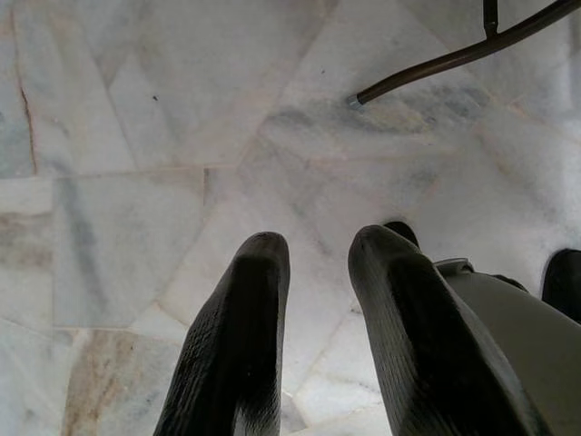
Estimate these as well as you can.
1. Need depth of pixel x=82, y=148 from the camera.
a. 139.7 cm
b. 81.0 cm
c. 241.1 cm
b
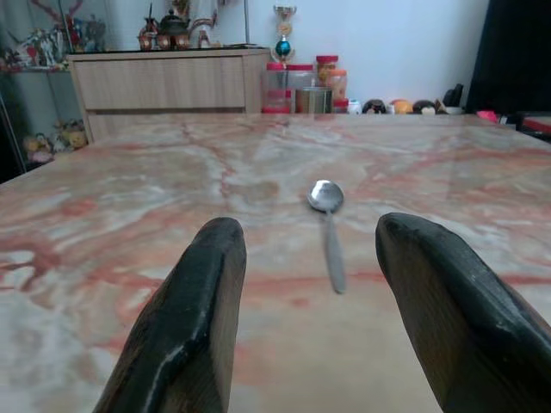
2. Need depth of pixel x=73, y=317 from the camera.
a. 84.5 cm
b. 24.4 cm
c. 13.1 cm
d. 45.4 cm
b
